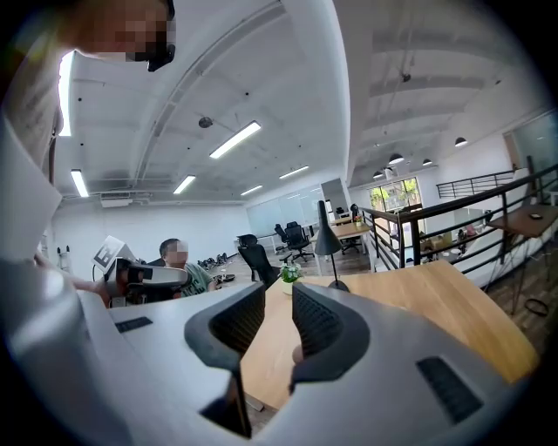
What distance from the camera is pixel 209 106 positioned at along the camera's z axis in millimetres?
1863

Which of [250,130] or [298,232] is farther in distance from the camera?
[298,232]

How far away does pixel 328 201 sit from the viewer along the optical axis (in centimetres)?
543.7

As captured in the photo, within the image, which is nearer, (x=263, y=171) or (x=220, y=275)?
(x=220, y=275)

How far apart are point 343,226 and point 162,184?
18.742ft

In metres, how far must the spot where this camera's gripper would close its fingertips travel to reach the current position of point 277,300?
0.752

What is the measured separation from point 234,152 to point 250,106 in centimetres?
181.7

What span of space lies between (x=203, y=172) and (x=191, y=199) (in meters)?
1.252

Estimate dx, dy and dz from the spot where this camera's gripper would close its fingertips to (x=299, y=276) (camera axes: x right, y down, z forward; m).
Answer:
(0.131, 0.306, 0.675)

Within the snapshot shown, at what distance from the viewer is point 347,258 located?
107.41 inches

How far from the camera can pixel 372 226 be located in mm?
2063

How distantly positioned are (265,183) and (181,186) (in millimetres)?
3815

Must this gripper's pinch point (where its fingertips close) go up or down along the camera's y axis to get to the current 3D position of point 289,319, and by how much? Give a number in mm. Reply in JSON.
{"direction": "down", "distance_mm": 425}

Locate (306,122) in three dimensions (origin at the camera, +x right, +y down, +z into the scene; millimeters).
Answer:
(739, -2706, 3099)

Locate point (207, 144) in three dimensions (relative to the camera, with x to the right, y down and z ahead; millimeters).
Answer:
(-1917, -2025, 2953)

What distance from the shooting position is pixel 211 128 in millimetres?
2463

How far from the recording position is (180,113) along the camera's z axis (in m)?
1.706

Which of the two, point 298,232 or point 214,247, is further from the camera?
point 214,247

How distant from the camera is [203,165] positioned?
12.777ft

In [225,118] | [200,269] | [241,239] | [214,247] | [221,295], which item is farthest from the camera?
[214,247]

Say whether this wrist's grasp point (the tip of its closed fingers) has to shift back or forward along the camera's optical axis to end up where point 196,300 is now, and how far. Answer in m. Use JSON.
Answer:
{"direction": "back", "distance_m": 0.041}

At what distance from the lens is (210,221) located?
17.713ft

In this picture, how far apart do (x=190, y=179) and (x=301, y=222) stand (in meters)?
4.477

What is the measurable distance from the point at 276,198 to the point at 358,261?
456.9cm

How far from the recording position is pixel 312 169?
532.9 centimetres

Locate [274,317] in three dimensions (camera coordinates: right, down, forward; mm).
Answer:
(-28, 497, 573)

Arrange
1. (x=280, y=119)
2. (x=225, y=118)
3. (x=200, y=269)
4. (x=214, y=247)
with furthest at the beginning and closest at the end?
(x=214, y=247) → (x=280, y=119) → (x=225, y=118) → (x=200, y=269)
